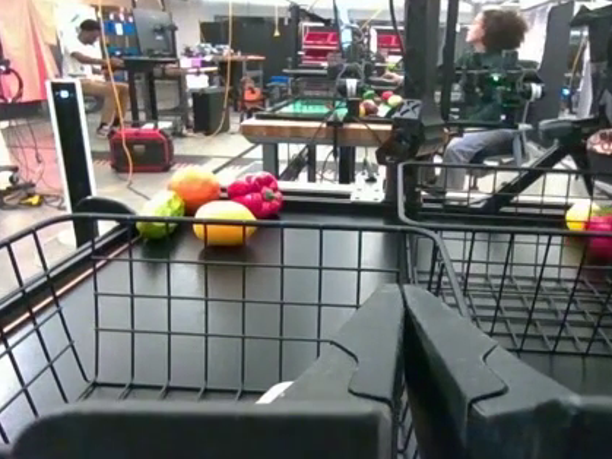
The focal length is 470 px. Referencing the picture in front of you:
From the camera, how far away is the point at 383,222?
713 millimetres

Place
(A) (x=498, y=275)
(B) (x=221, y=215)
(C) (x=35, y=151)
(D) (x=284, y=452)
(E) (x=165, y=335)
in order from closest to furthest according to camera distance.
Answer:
(D) (x=284, y=452), (E) (x=165, y=335), (A) (x=498, y=275), (B) (x=221, y=215), (C) (x=35, y=151)

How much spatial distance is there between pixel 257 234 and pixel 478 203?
1.166 feet

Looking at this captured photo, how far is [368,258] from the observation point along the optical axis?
0.59 meters

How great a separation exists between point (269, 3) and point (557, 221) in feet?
14.77

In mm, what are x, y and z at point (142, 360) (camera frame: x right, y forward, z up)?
(-131, 402, -106)

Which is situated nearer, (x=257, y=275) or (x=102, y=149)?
(x=257, y=275)

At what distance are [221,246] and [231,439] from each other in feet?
2.02

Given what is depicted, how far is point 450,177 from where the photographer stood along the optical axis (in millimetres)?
798

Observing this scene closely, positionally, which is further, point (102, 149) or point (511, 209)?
point (102, 149)

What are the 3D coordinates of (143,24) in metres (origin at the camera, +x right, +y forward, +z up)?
(-1.455, 4.460, 1.864)

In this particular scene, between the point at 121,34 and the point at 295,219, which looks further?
the point at 121,34

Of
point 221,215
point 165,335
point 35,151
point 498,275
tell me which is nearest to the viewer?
point 165,335

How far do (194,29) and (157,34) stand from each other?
42.9cm

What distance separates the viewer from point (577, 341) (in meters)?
0.41

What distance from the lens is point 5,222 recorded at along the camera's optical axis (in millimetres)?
3638

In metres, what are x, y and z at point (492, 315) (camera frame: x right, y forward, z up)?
(0.186, 0.452, -0.085)

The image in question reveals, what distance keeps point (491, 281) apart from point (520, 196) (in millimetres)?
333

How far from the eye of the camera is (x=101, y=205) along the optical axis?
686 mm

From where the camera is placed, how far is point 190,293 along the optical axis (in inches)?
20.26

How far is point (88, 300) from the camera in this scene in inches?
19.96

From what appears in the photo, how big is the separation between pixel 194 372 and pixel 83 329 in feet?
0.43

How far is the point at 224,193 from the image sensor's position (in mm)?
775
